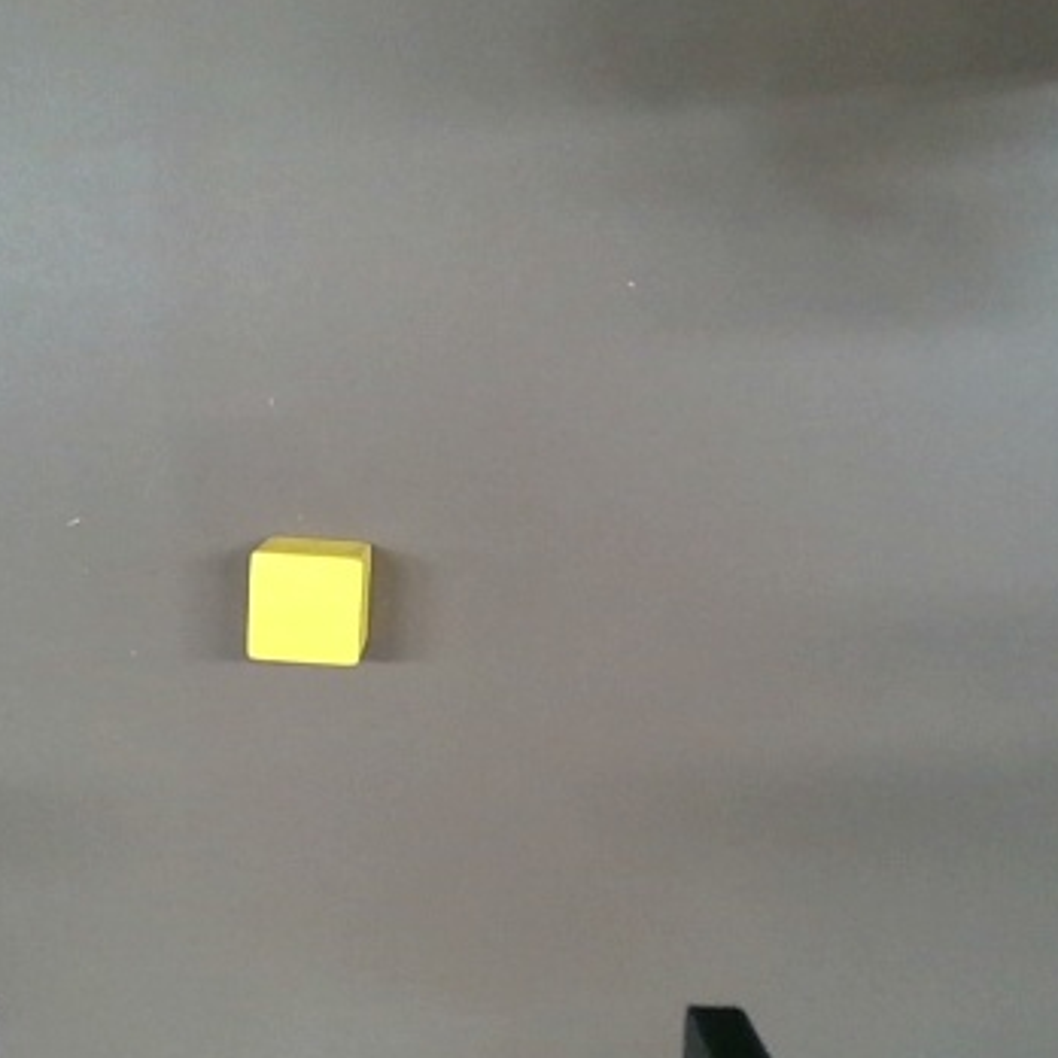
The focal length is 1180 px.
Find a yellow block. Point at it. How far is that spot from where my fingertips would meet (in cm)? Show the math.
Where the fingertips would meet: pixel (349, 1035), depth ≈ 16.4 cm
Yellow block: pixel (308, 579), depth ≈ 51.6 cm
Forward = object depth - fingertip depth = 51.6 - 16.4 = 35.2 cm
Right of the fingertips ≈ -4.1 cm
Down from the fingertips ≈ -7.2 cm
Distance = sqrt(forward^2 + right^2 + down^2) = sqrt(35.2^2 + (-4.1)^2 + (-7.2)^2) = 36.2 cm
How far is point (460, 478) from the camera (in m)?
0.555
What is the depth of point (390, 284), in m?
0.538
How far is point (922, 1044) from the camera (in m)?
0.605
